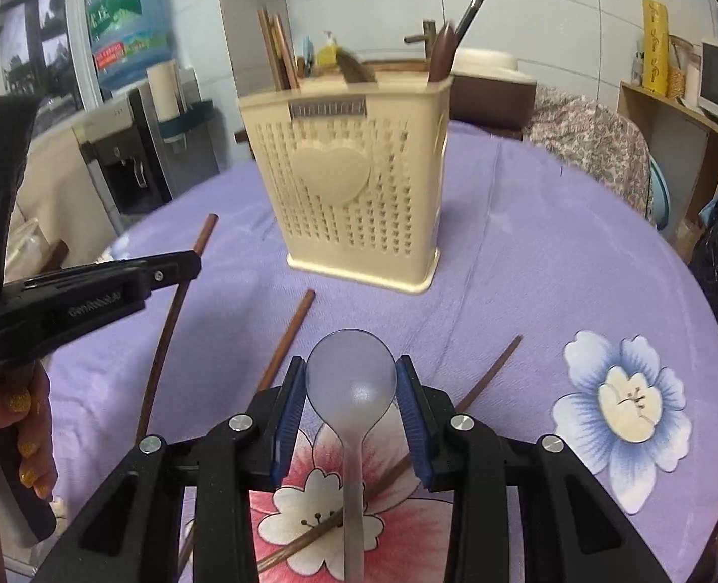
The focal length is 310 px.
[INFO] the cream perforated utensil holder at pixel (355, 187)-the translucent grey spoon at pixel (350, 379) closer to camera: the translucent grey spoon
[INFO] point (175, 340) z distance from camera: 22.8 cm
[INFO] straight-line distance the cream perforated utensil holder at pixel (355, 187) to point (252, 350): 13.8 cm
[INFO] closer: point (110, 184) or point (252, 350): point (252, 350)
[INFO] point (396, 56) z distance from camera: 88.7 cm
